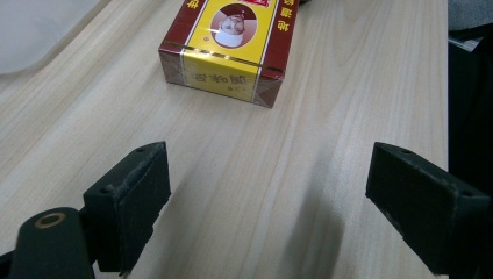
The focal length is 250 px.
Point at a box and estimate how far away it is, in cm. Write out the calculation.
Location: (224, 47)
Edge pixels: (168, 31), (287, 54)
Size in the image = √((287 − 168)² + (54 − 31)²) = 121 px
Real size ≈ 5.7 cm
Distance from the camera = focal length × real size / size in the image = 250 × 5.7 / 121 = 11.8 cm
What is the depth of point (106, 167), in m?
0.112
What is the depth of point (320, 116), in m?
0.137
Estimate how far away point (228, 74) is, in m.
0.119
